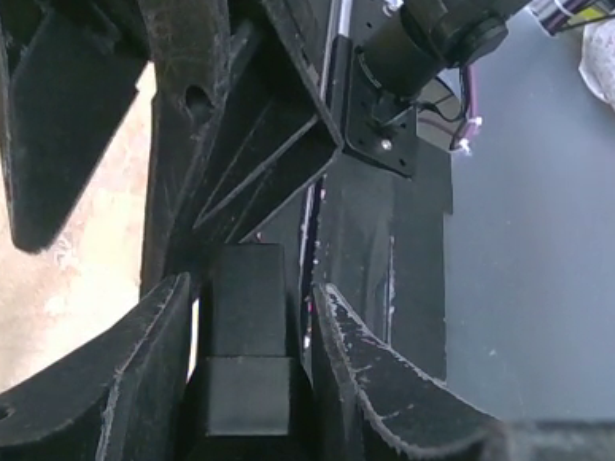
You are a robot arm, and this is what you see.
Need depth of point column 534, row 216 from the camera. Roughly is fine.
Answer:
57 cm.
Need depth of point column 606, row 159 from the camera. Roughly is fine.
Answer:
70 cm.
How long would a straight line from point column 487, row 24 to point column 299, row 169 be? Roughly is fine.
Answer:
30 cm.
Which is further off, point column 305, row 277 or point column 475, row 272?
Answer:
Point column 475, row 272.
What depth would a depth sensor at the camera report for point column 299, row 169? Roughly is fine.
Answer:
19 cm.
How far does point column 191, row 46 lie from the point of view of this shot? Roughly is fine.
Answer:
13 cm.
